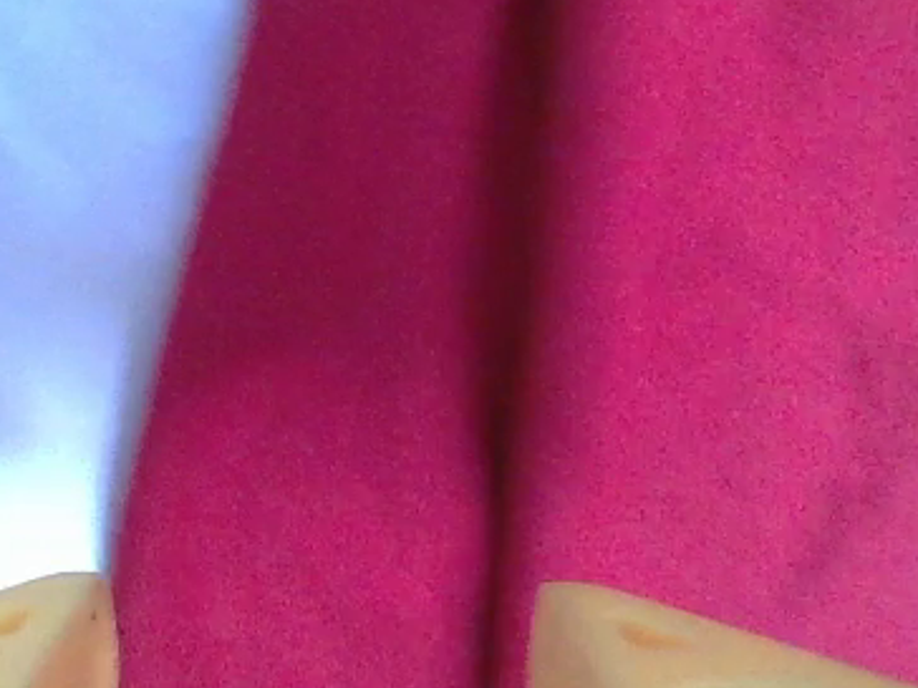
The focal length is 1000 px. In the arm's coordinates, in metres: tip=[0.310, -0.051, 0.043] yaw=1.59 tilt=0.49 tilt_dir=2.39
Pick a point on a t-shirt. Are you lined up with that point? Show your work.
T-shirt: pixel (334, 412)
Spot straight below the gripper: (239, 521)
Error right in the picture ≈ 0.012 m
Error up in the picture ≈ 0.013 m
Picture right, in the arm's axes = (cos(yaw), sin(yaw)) = (cos(1.59), sin(1.59)) = (-0.019, 1.000)
Picture up, in the arm's axes = (-sin(yaw), cos(yaw)) = (-1.000, -0.019)
Move = error right * picture right + error up * picture up = 0.012 * (-0.019, 1.000) + 0.013 * (-1.000, -0.019) = (-0.013, 0.012) m
New position = tip + move = (0.310, -0.051) + (-0.013, 0.012) = (0.297, -0.039) m
Length of the move = sqrt((-0.013)^2 + 0.012^2) = 0.018 m
Lined up (within 0.02 m)? 0.018 < 0.02, so yes
